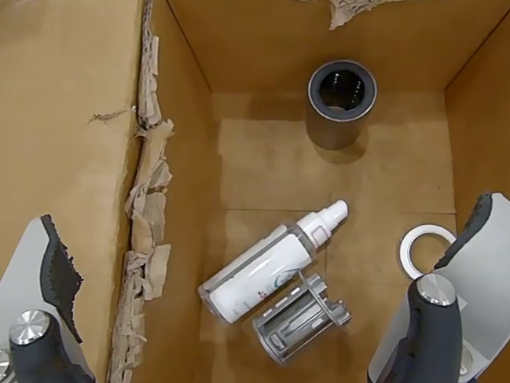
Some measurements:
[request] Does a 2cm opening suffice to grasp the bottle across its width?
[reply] No.
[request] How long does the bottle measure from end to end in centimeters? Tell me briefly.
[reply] The longest side of the bottle is approximately 13.6cm.
